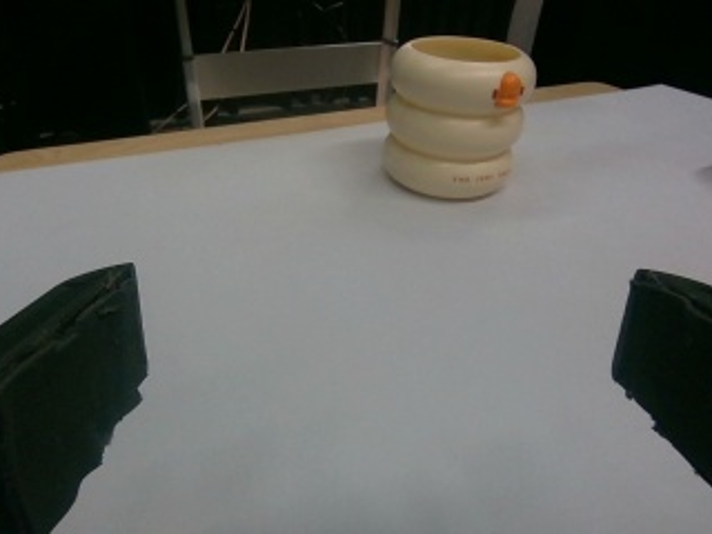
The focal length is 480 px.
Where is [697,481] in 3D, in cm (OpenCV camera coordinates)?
(13.4, 8.5, 19.5)

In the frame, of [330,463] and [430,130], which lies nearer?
[330,463]

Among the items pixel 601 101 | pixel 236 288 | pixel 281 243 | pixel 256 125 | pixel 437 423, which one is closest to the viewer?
pixel 437 423

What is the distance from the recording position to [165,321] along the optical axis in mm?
248

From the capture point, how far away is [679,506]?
186mm

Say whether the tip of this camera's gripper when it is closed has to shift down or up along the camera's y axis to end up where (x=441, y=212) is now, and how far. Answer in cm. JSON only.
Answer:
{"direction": "up", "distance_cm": 4.7}

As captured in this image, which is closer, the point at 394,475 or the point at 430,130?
the point at 394,475

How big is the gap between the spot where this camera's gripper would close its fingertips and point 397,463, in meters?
0.106

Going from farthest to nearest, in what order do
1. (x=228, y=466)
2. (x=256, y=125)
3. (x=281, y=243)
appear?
1. (x=256, y=125)
2. (x=281, y=243)
3. (x=228, y=466)

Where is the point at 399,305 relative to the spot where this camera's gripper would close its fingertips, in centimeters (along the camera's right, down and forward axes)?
(1.9, 1.4, 15.5)

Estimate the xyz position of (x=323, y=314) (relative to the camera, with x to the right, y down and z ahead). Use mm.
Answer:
(-18, 26, 260)

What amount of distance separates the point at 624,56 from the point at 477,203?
4.248 ft

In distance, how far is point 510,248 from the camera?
0.323m

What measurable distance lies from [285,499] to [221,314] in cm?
10.9

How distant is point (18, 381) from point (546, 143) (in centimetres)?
49.4

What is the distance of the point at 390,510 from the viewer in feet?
0.579

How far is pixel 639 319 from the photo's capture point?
0.289 feet

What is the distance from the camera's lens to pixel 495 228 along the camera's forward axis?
0.342m

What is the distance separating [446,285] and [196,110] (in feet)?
5.172

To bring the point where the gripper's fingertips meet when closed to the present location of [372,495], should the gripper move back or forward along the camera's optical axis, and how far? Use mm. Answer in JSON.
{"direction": "forward", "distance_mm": 67}

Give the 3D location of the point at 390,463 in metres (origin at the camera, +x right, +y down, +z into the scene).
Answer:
(0.013, 0.078, 0.192)

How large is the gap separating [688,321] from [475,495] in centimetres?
13.2

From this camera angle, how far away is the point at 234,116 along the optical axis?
6.638 feet

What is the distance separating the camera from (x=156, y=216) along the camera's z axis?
0.328 metres

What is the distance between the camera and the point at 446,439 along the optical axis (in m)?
0.203

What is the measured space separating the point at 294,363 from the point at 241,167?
0.726 feet

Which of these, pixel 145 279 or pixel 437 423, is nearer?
pixel 437 423
